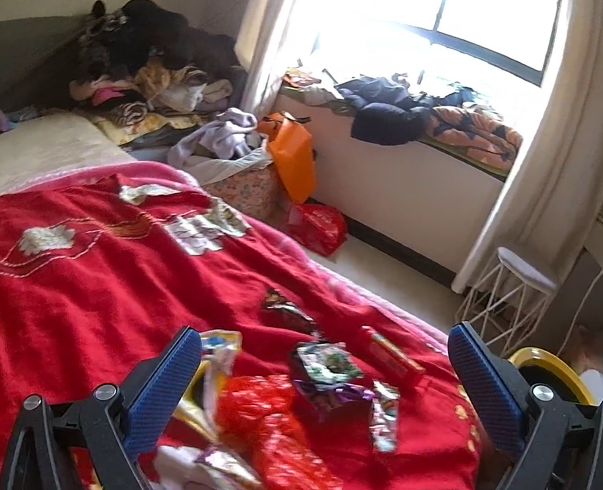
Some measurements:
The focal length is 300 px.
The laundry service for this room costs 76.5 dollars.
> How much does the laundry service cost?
The laundry service costs 76.5 dollars.
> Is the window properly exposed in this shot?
No, the window is overexposed, with bright daylight washing out most of the view outside.
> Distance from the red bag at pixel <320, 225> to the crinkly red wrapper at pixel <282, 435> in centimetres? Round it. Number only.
134
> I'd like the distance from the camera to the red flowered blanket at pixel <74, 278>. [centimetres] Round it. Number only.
29
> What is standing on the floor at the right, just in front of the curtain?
It is a small white stool with thin crisscrossing legs.
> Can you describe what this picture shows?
A gripper reaches over a bed with a red cover scattered with shiny wrappers and crumpled red plastic, in a cluttered room with heaps of clothes and fabric by a window.
